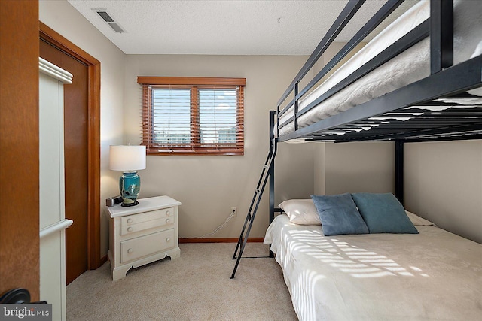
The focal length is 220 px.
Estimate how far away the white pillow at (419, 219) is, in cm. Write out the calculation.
Opposite edges: (405, 211), (435, 226)
Physical span ~ 31.9 cm
Span in pixels = sqrt((435 - 405)**2 + (226 - 211)**2) = 34 px
Depth = focal length * physical span / span in pixels = 220 * 31.9 / 34 = 206.4 cm
